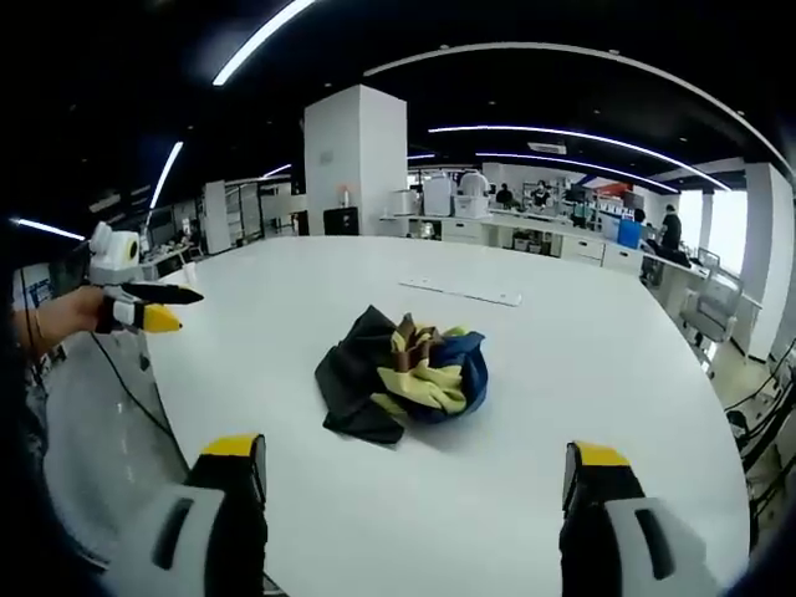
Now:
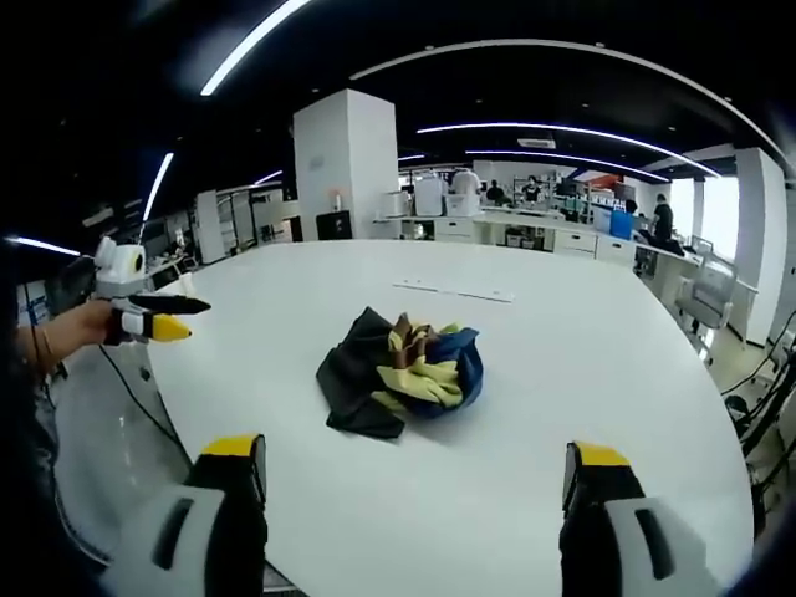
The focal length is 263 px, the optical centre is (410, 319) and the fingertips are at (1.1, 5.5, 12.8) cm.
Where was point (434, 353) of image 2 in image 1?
[438, 357]
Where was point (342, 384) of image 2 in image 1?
[342, 385]
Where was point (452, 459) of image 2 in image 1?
[452, 465]
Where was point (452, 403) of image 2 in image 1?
[454, 410]
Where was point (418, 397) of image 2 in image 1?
[419, 402]
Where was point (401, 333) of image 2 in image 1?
[404, 335]
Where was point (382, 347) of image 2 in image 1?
[384, 348]
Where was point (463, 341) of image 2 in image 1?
[468, 346]
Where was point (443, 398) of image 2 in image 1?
[445, 404]
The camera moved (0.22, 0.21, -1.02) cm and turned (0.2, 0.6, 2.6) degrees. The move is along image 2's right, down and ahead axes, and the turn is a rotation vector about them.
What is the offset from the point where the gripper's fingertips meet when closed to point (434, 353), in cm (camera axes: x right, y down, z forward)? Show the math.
Same point in image 1: (438, 357)
Lens distortion: small
Without the rotation = (438, 357) rotated by (-0.2, -0.6, -2.6) degrees = (437, 357)
Disparity in y = 357 - 353 = 4 px, too small to triangulate
Estimated depth ≈ 29.8 cm
Right of the camera = (x - centre x) * depth / focal length = (434 - 410) * 29.8 / 263 = 2.7 cm
Down from the camera = (y - centre y) * depth / focal length = (353 - 319) * 29.8 / 263 = 3.9 cm
From the fingertips = (right, down, depth) - fingertips = (2.7, 3.9, 29.8) - (1.1, 5.5, 12.8) = (1.6, -1.6, 17.0) cm
Between the fingers? no
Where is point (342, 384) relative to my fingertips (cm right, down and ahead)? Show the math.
Same point in image 1: (342, 385)
Lens distortion: small
Without the rotation = (342, 385) rotated by (-0.2, -0.6, -2.6) degrees = (342, 389)
Disparity in y = 389 - 384 = 5 px, too small to triangulate
Estimated depth ≈ 30.6 cm
Right of the camera ≈ -8.2 cm
Down from the camera ≈ 7.9 cm
From the fingertips = (right, down, depth) - fingertips = (-8.2, 7.9, 30.6) - (1.1, 5.5, 12.8) = (-9.3, 2.4, 17.8) cm
Between the fingers? no
